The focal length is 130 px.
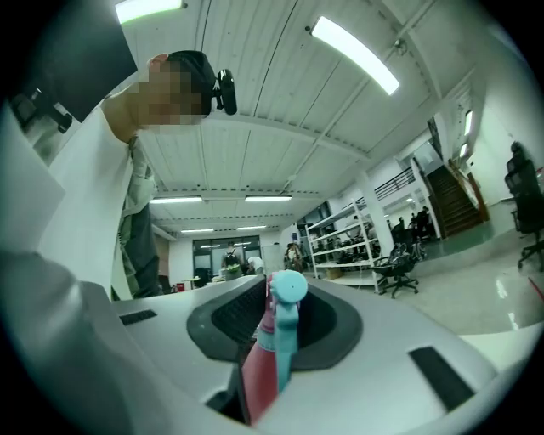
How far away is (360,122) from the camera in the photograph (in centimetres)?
172.5

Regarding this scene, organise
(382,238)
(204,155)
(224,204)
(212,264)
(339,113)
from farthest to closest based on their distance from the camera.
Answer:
1. (212,264)
2. (224,204)
3. (382,238)
4. (204,155)
5. (339,113)

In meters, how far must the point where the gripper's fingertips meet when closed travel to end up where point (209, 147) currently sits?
2.314

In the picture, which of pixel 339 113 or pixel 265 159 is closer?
pixel 339 113

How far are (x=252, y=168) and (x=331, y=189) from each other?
7.976 ft

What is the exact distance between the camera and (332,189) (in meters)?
3.613

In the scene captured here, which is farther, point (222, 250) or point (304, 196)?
point (222, 250)

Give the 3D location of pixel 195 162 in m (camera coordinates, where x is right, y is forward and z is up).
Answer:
(-1.454, 2.036, 0.940)

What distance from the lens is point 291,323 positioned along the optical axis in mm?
72

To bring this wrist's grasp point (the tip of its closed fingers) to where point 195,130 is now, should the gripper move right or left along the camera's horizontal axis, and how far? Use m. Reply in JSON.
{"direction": "left", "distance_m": 1.135}

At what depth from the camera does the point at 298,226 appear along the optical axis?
4953mm

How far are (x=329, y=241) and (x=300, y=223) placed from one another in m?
1.621

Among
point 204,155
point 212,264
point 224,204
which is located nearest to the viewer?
point 204,155

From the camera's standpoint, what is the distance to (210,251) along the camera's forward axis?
4.495 metres

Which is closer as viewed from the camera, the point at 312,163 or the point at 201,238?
the point at 312,163

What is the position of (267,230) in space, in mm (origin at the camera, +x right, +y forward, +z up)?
(-307, 5313, -693)

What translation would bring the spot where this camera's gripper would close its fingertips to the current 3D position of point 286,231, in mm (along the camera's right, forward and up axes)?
(505, 5085, -660)

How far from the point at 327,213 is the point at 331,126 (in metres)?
3.230

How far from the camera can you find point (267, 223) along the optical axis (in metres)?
4.928

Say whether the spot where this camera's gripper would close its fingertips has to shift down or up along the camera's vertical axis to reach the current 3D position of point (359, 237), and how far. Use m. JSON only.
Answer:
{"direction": "down", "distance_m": 0.523}

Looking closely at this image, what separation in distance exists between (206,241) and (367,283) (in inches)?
205.70

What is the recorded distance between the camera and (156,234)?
364.3 centimetres

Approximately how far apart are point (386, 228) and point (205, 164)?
155.65 inches

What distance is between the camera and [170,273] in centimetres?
373.2

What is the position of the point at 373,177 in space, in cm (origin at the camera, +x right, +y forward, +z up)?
(319.3, 346.6, 119.5)

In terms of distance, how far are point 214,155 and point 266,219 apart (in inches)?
127.75

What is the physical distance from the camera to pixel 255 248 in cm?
501.6
